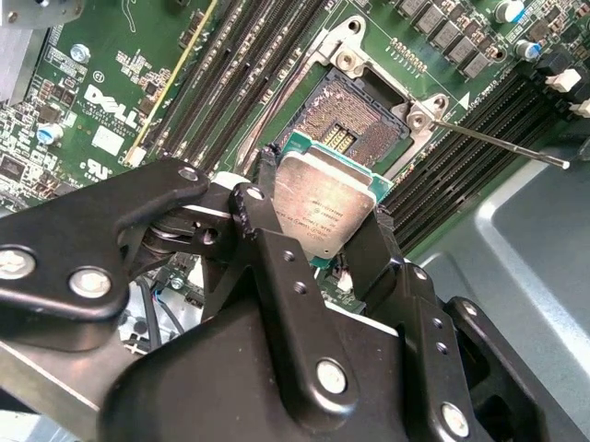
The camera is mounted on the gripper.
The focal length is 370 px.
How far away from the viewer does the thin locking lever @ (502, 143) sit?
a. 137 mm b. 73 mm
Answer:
a. 137 mm
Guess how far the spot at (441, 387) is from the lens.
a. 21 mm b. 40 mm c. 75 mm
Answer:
c. 75 mm
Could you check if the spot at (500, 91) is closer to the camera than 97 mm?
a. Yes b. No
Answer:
b. No
